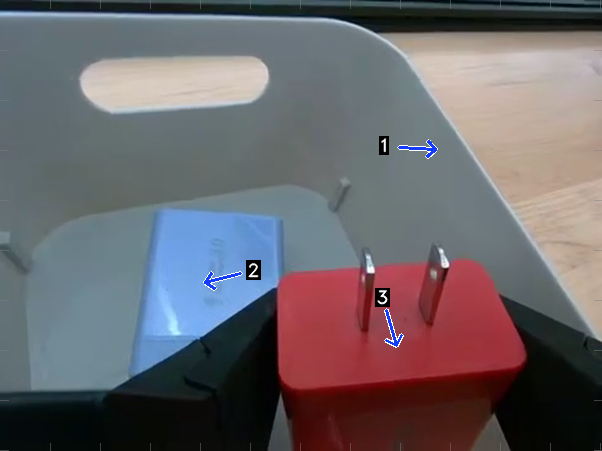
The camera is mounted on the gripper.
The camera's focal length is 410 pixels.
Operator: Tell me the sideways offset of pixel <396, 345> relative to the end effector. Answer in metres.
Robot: right 0.001 metres
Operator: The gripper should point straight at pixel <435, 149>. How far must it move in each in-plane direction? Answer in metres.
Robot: right 0.022 metres and up 0.034 metres
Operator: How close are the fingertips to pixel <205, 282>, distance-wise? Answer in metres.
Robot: 0.057 metres
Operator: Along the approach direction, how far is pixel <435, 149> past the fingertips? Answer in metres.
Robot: 0.039 metres
